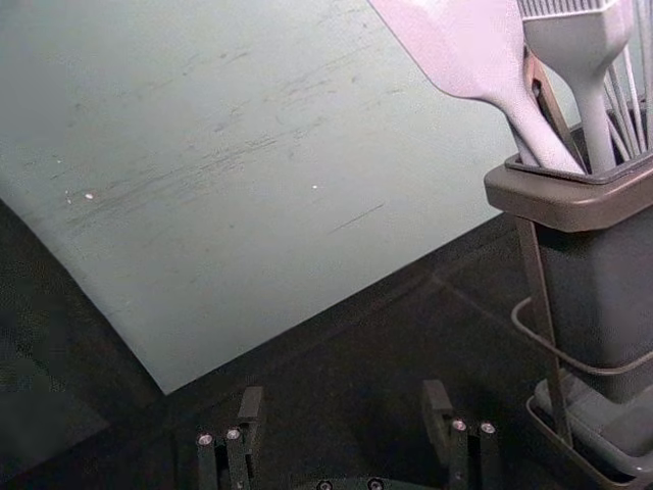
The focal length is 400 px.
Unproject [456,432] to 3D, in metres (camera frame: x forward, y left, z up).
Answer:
(0.142, -0.046, -0.069)

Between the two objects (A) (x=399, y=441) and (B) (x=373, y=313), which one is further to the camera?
(B) (x=373, y=313)

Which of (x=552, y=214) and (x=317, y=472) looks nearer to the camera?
(x=552, y=214)

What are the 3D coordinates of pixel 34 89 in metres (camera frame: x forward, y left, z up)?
(0.536, 0.396, 0.201)

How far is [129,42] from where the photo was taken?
55.5 cm

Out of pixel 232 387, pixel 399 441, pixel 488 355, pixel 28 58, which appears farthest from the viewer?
pixel 28 58

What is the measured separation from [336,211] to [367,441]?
50.0 cm

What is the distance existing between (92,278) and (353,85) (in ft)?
1.728

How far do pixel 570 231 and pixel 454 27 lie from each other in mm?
82

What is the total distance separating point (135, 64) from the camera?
56.5 cm

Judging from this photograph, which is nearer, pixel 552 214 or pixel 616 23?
pixel 616 23

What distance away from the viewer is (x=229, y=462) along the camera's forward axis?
13.5cm

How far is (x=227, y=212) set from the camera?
26.34 inches

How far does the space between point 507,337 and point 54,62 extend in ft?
2.087

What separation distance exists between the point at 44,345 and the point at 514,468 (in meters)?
0.603

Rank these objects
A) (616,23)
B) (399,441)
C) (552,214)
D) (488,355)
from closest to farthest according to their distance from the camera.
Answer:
(616,23), (552,214), (399,441), (488,355)

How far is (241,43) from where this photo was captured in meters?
0.602

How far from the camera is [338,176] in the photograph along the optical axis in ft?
2.352

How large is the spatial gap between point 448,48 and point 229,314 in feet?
2.148

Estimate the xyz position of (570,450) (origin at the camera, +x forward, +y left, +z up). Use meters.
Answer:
(0.215, -0.131, -0.114)

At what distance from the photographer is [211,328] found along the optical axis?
0.719m

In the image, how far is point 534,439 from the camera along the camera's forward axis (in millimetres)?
234

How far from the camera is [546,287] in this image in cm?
17.6
